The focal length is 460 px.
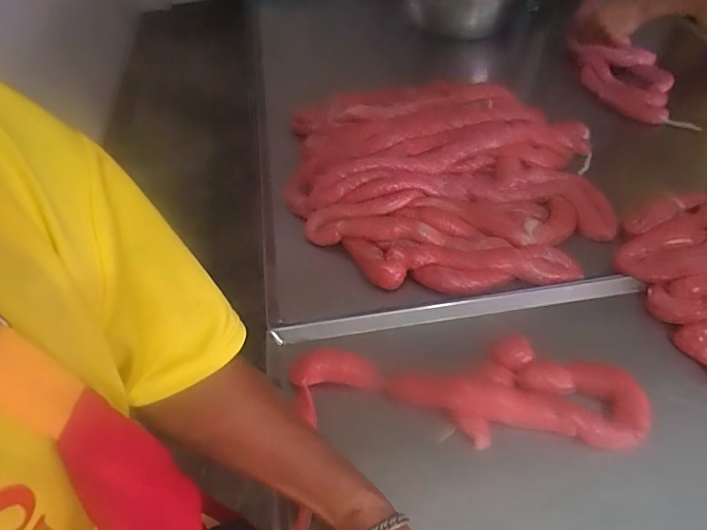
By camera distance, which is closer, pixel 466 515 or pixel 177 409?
pixel 177 409

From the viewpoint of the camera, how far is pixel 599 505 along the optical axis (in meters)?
0.43

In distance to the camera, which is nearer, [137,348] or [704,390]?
[137,348]

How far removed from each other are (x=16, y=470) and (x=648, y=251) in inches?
27.11

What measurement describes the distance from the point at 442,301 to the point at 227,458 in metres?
0.32

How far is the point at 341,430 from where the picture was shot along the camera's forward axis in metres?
0.49

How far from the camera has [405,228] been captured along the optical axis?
0.65 metres

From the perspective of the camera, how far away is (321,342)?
55.9cm

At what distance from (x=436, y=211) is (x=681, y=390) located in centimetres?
36.8

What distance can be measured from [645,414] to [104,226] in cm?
51.7

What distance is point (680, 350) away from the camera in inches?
21.28

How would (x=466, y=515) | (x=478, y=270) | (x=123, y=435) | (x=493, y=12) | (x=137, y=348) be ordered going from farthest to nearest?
1. (x=493, y=12)
2. (x=478, y=270)
3. (x=466, y=515)
4. (x=137, y=348)
5. (x=123, y=435)

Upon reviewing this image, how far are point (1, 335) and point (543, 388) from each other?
1.603ft

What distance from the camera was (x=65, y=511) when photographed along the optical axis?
18.7 centimetres

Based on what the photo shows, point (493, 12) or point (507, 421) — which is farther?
point (493, 12)

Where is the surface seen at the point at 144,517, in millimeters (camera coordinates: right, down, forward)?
(-109, 132, 239)

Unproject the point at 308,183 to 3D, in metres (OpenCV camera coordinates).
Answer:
(-0.075, -0.134, 0.756)

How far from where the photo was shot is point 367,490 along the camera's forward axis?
1.220 ft

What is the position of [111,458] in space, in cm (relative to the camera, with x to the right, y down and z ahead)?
(-11.6, 9.3, 21.9)

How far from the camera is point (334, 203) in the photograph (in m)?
0.70

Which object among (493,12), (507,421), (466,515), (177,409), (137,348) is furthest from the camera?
(493,12)

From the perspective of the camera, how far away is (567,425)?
47.7 cm

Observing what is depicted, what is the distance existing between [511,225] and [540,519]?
0.38 m
